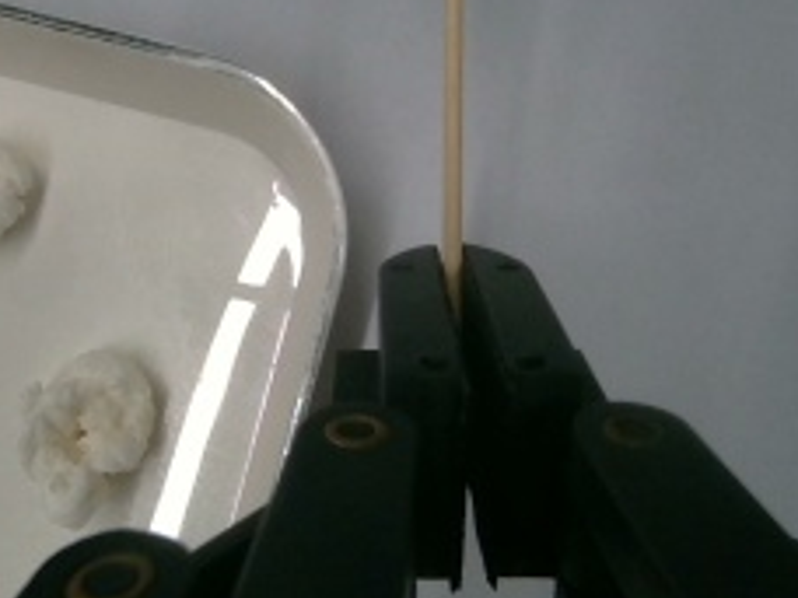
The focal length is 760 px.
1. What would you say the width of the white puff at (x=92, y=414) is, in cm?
Roughly 2.4 centimeters.
